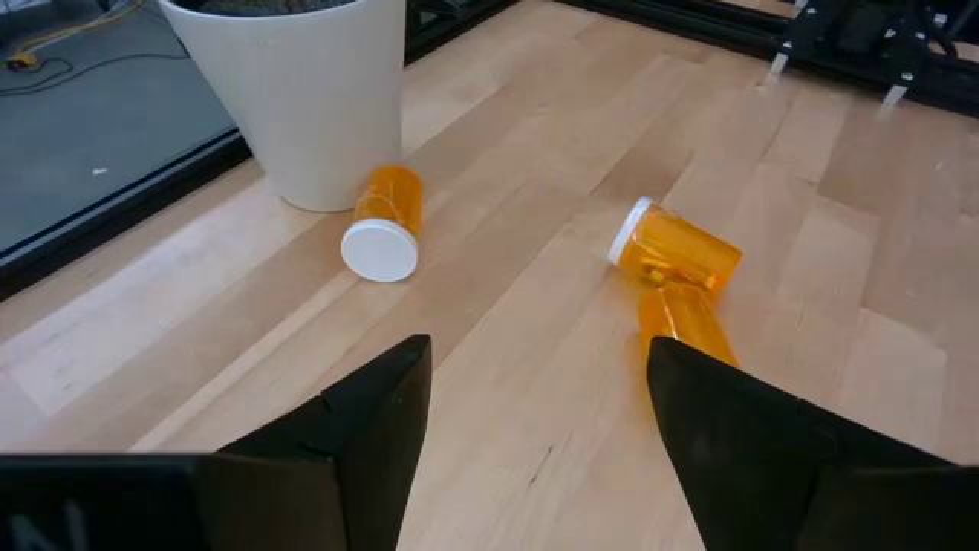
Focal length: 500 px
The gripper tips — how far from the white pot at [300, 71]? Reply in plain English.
Close to 9.1 in.

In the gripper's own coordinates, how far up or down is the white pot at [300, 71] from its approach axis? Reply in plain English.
In gripper coordinates, the vertical correction needed to align with the white pot at [300, 71] is 2.8 in up.

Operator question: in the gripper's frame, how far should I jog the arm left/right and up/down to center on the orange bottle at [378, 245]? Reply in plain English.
Go 3.1 in to the left and 1.0 in down.

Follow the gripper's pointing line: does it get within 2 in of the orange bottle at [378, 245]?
no

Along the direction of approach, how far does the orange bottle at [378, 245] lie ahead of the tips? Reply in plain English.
The orange bottle at [378, 245]: 7.3 in.

